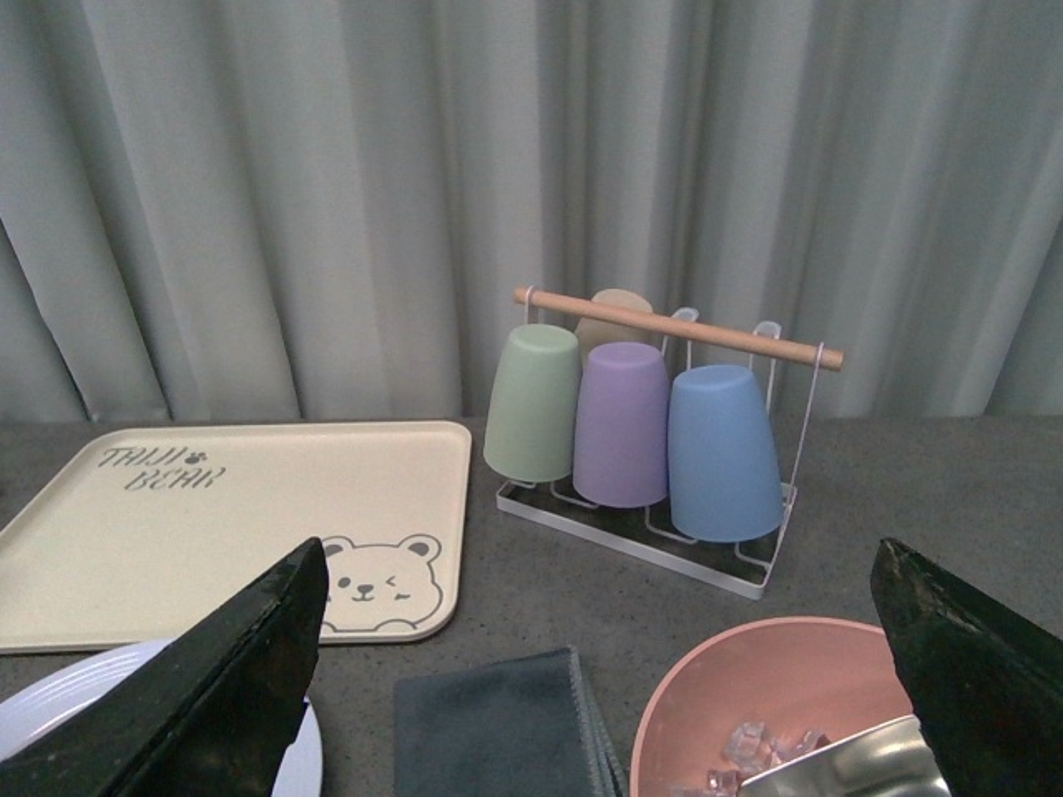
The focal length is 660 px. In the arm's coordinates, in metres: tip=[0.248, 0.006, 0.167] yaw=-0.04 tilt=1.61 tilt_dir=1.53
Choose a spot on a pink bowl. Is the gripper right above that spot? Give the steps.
Pink bowl: pixel (791, 673)
Where the gripper would land: below the picture
Offset right in the picture ≈ 0.122 m
Offset up in the picture ≈ 0.165 m
Picture right, in the arm's axes = (cos(yaw), sin(yaw)) = (cos(-0.04), sin(-0.04)) = (0.999, -0.040)
Picture up, in the arm's axes = (-sin(yaw), cos(yaw)) = (0.040, 0.999)
Move = offset right × picture right + offset up × picture up = 0.122 × (0.999, -0.040) + 0.165 × (0.040, 0.999) = (0.128, 0.160) m
Goal = tip + move = (0.248, 0.006) + (0.128, 0.160) = (0.376, 0.166) m
Distance to move = √(0.128² + 0.160²) = 0.205 m
Lined up (within 0.02 m)? 0.205 ≥ 0.02, so no
